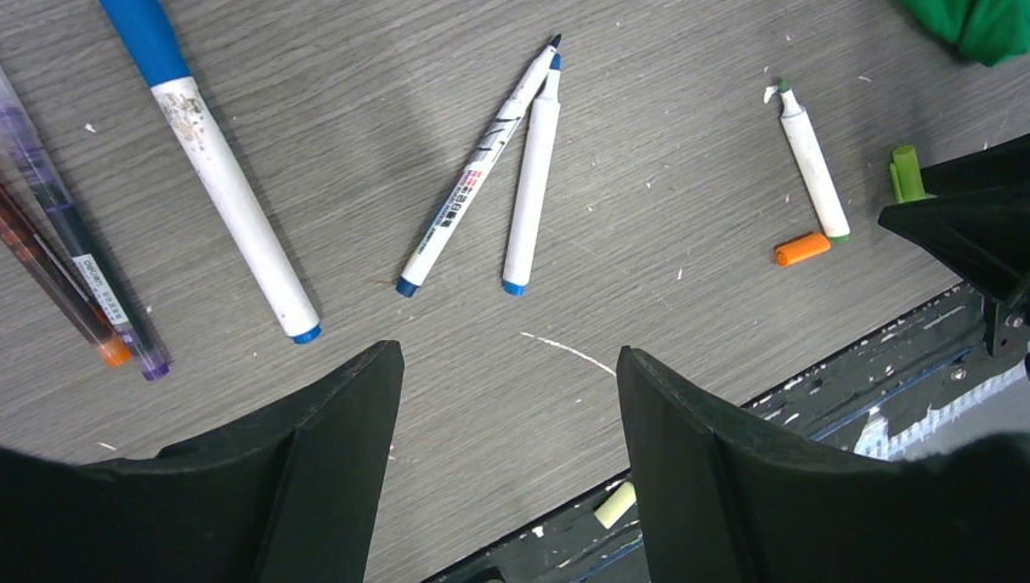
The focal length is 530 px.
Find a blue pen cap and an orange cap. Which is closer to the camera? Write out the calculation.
Blue pen cap: at (169, 69), depth ≈ 18.1 cm
Orange cap: at (809, 245), depth ≈ 31.0 cm
Compare the depths: 18.1 < 31.0
Closer to the camera: blue pen cap
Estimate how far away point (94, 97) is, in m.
0.189
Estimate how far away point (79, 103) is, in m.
0.188
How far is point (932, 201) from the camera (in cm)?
29.0
